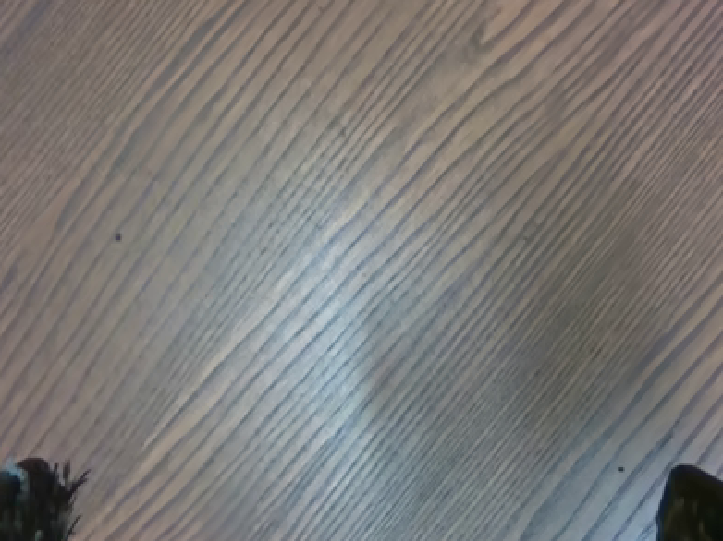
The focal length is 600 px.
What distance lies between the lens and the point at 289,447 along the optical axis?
30.5 cm

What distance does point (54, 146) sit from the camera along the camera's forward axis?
331mm

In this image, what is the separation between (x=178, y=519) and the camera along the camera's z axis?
30.8 centimetres

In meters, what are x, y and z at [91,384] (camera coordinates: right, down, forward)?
(-0.143, 0.061, 0.319)

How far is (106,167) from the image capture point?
32.7 cm

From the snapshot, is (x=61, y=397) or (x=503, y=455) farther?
(x=61, y=397)

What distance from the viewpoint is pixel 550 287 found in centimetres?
29.6

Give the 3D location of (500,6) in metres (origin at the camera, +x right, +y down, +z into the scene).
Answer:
(0.072, -0.137, 0.309)

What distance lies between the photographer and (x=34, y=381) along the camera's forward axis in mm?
323

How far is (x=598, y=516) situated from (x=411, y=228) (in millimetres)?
167

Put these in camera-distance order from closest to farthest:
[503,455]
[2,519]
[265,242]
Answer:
[2,519], [503,455], [265,242]

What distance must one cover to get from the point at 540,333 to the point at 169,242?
0.198 metres

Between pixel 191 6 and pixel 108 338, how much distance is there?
18.6 cm

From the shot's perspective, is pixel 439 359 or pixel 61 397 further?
pixel 61 397

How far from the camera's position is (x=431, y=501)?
0.295 meters

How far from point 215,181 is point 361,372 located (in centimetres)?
12.6

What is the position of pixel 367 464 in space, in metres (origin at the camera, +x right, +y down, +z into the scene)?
(0.003, 0.097, 0.300)

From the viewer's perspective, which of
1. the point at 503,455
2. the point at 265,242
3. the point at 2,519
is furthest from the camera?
the point at 265,242

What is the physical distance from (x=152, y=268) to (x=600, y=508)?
256 mm

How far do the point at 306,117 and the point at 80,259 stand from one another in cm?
14.4

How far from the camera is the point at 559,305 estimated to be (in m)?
0.295

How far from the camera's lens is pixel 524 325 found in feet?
0.972
